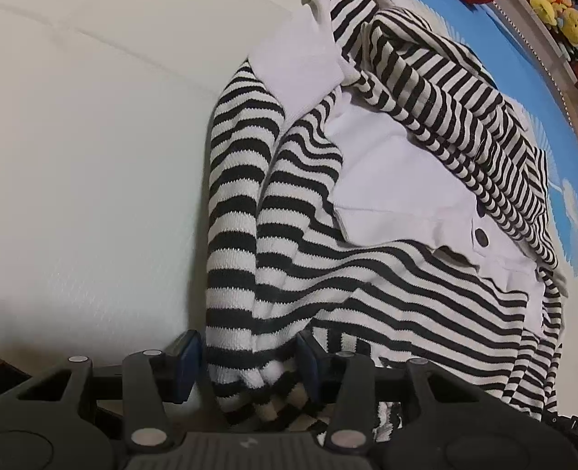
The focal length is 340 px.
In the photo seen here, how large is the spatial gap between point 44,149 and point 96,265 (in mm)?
77

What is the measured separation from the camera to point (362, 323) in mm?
203

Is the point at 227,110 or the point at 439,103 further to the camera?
the point at 439,103

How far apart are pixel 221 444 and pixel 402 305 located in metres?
0.201

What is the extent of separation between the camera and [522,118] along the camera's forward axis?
574mm

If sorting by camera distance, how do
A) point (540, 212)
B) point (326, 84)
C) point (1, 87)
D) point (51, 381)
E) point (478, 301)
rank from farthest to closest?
1. point (540, 212)
2. point (478, 301)
3. point (326, 84)
4. point (1, 87)
5. point (51, 381)

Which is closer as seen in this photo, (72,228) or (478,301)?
(72,228)

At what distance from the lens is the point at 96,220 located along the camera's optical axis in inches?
6.37

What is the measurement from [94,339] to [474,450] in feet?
0.552

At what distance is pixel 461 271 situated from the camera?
27.9cm

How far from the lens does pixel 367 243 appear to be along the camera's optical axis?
0.223 meters

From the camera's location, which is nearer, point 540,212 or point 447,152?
point 447,152

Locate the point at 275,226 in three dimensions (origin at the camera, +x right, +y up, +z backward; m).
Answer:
(-0.007, 0.004, -0.185)

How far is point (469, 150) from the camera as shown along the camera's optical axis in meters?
0.307

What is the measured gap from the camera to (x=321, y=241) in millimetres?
211

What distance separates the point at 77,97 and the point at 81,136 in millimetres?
31

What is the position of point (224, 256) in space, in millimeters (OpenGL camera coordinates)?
(-29, -10, -153)

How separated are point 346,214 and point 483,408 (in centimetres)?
17.0

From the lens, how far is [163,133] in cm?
19.3

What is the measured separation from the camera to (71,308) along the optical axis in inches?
5.71

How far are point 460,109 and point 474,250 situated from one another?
141 mm

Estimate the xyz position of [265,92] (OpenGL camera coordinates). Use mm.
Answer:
(-14, 94, -209)

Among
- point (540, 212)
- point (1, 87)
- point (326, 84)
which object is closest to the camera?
point (1, 87)
